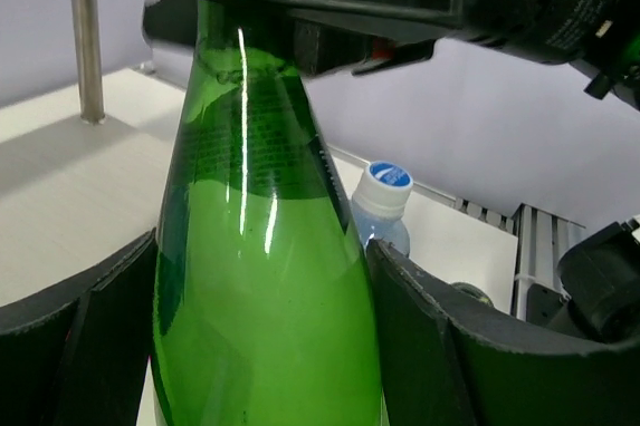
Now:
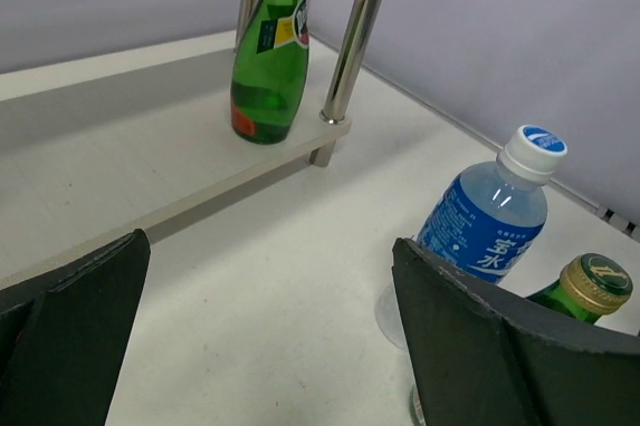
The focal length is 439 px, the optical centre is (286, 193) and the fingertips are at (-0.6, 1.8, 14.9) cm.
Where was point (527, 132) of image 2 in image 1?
[374, 170]
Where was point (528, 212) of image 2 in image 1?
[395, 240]
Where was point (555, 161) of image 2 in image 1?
[404, 194]
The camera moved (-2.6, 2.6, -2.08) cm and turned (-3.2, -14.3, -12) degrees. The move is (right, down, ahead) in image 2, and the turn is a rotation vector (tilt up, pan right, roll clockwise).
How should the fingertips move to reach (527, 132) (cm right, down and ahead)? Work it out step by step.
Match in image 1: (374, 170)
Lens distortion: small
With the camera's turn undone = (374, 170) rotated by (3.2, 14.3, 12) degrees = (502, 175)
Shift in y = 175 - 132 = 43 px
Pixels from centre = 175 - 193 = -18 px
Depth = (focal length × move down - pixels from centre × move ahead) / shift = (439 × 2.6 - (-18) × (-2.08)) / 43 = (1141.4 - 37.44) / 43 = 1103.96 / 43 = 25.7 cm
Right of the camera ≈ 14.3 cm
Down from the camera ≈ -3.6 cm
From the fingertips = (right, down, depth) - fingertips = (14.3, -3.6, 25.7) - (-0.6, 1.8, 14.9) = (14.9, -5.4, 10.8) cm
Between the fingers? no
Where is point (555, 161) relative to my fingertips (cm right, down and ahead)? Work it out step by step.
Match in image 1: (404, 194)
Lens distortion: small
With the camera's turn undone = (404, 194) rotated by (3.2, 14.3, 12) degrees = (531, 208)
Shift in y = 208 - 161 = 47 px
Pixels from centre = 208 - 193 = 15 px
Depth = (focal length × move down - pixels from centre × move ahead) / shift = (439 × 2.6 - 15 × (-2.08)) / 47 = (1141.4 - (-31.2)) / 47 = 1172.6 / 47 = 24.9 cm
Right of the camera ≈ 15.5 cm
Down from the camera ≈ -1.9 cm
From the fingertips = (right, down, depth) - fingertips = (15.5, -1.9, 24.9) - (-0.6, 1.8, 14.9) = (16.1, -3.7, 10.0) cm
Between the fingers? no
